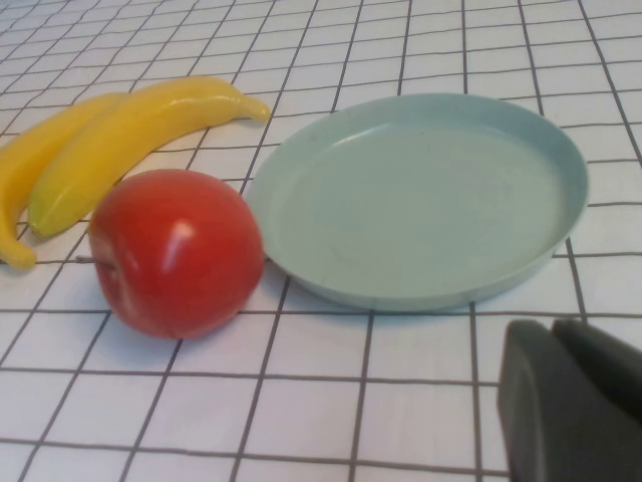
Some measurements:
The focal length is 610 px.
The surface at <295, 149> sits 16 inches from the camera.
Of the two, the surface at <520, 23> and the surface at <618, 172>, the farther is the surface at <520, 23>.
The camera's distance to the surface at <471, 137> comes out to 16 inches.
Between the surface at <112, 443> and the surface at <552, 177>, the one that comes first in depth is the surface at <112, 443>.
